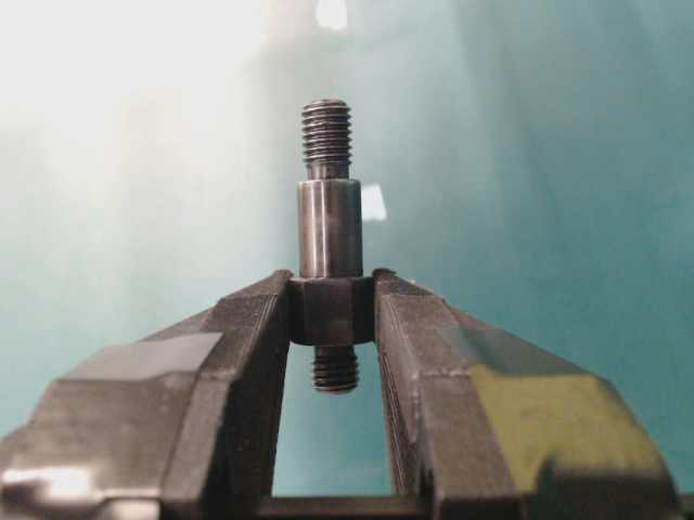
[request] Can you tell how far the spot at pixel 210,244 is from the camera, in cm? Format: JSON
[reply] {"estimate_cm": 26.7}
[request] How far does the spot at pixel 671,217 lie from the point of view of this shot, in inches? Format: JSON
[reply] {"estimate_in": 9.3}
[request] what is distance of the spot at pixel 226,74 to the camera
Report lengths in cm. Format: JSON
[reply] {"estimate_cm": 29.4}
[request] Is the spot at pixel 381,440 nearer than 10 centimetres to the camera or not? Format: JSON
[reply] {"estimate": false}
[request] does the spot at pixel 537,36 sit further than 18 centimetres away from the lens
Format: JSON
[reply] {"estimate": true}
